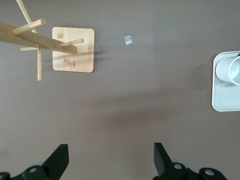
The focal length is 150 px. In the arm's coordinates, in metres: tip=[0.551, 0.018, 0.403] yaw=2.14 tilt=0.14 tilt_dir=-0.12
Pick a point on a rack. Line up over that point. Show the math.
Rack: at (73, 49)
Where the gripper would land: (127, 87)
Error right in the image: about -0.187 m
Error up in the image: about 0.142 m
Image right, in the arm's axes = (cos(yaw), sin(yaw)) = (cos(2.14), sin(2.14)) = (-0.539, 0.842)
Image up, in the arm's axes = (-sin(yaw), cos(yaw)) = (-0.842, -0.539)
Move = error right * image right + error up * image up = -0.187 * (-0.539, 0.842) + 0.142 * (-0.842, -0.539) = (-0.019, -0.234) m
New position = tip + move = (0.551, 0.018) + (-0.019, -0.234) = (0.532, -0.216) m
Distance to move = sqrt((-0.019)^2 + (-0.234)^2) = 0.235 m
Lined up already (within 0.02 m)? 0.235 >= 0.02, so no
